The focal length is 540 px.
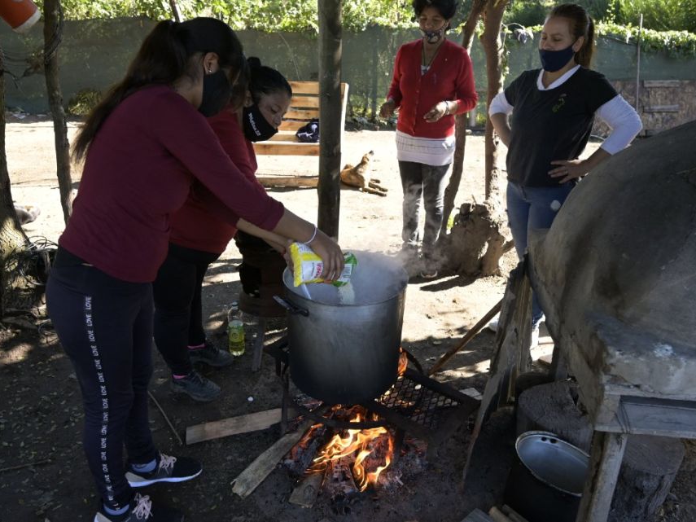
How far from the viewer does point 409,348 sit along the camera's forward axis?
424cm

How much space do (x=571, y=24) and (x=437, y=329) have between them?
243cm

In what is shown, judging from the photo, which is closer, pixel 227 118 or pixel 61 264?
pixel 61 264

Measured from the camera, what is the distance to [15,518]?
8.59ft

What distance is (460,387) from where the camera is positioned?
12.2 ft

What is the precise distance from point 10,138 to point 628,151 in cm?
1270

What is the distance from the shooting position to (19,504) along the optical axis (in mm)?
2696

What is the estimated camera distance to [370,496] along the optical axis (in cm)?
274

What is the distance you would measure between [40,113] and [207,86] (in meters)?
15.7

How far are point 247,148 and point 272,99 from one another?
294mm

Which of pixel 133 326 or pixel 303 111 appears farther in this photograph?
pixel 303 111

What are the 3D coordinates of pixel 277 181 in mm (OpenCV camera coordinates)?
(-1126, -1282, 8713)

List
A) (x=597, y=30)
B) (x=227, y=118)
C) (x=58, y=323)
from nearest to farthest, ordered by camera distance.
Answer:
(x=58, y=323), (x=227, y=118), (x=597, y=30)

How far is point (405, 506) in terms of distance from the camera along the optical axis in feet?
8.85

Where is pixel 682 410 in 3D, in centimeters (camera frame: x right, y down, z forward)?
(110, 49, 179)

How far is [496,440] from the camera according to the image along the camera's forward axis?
3124 millimetres

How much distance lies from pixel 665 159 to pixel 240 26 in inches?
605

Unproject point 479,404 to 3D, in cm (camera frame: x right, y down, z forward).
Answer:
(68, 74, 281)

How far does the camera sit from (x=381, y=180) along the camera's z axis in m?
9.27

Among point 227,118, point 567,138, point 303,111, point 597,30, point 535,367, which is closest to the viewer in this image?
point 227,118

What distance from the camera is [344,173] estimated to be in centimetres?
884

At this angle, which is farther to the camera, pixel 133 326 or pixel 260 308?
pixel 260 308

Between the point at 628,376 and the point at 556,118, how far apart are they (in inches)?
83.5
